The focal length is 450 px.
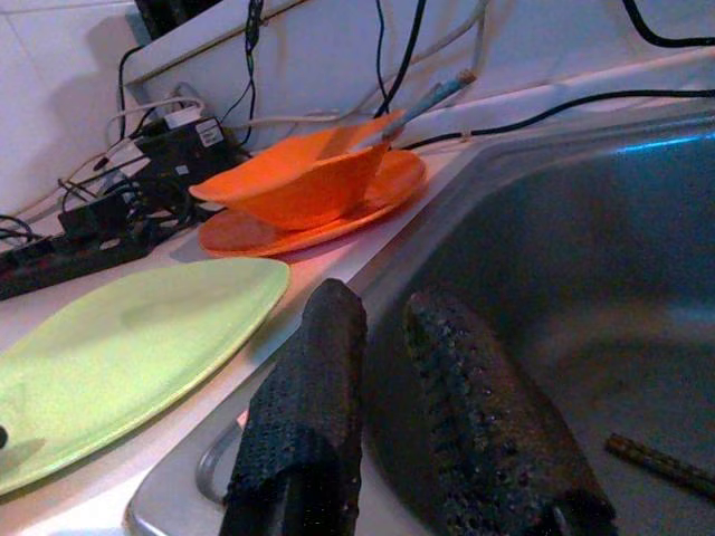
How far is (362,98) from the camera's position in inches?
20.37

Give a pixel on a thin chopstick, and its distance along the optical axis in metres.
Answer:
(659, 462), 0.285 metres

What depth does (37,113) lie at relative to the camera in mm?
659

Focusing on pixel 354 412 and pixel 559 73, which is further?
pixel 559 73

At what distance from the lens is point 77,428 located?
21.7cm

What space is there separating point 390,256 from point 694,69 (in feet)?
0.98

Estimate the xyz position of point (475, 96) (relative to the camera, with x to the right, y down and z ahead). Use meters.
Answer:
(0.123, -0.174, 0.463)

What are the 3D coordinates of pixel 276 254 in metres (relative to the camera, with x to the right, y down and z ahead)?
(-0.062, -0.007, 0.344)

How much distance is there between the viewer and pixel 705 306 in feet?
1.15

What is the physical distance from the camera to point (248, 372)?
21.7 centimetres

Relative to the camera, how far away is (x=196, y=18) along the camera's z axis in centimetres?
58.8

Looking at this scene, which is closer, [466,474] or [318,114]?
[466,474]

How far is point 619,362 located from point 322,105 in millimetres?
429

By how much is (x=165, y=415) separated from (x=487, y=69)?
41.8 centimetres

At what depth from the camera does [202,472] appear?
0.16 m

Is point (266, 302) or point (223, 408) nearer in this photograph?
point (223, 408)

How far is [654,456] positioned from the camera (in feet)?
0.95
